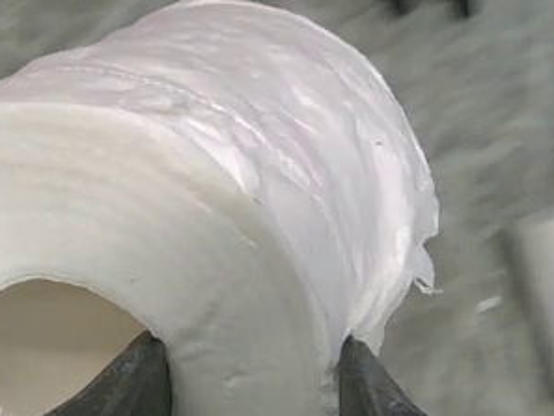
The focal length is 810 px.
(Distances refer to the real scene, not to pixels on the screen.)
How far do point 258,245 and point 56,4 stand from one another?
0.26 metres

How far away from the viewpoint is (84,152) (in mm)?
125

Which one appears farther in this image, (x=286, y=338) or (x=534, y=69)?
(x=534, y=69)

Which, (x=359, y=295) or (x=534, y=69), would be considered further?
(x=534, y=69)

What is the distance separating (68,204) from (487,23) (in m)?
0.34

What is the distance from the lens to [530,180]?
1.381ft

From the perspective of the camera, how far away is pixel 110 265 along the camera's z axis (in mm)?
131

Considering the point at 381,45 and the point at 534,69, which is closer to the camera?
the point at 381,45

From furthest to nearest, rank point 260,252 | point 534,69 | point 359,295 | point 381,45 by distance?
point 534,69 > point 381,45 > point 359,295 > point 260,252

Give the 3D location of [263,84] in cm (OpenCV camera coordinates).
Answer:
(-0.2, -2.3, 15.7)

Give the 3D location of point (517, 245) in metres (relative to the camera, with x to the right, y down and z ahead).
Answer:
(0.124, 0.019, 0.411)

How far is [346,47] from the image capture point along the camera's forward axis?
0.20 metres

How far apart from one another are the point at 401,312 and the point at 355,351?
258 mm

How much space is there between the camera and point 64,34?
1.140 ft

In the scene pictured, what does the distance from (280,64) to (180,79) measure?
38 millimetres

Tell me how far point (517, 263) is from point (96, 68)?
1.030ft

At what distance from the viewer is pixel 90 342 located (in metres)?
0.15

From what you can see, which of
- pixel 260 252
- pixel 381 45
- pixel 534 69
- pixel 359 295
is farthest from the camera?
pixel 534 69

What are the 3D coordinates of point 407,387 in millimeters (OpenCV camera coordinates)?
(62, 85, 376)

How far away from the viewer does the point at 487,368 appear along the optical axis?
0.39 metres

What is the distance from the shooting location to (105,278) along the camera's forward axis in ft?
0.43

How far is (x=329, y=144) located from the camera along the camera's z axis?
15.5cm
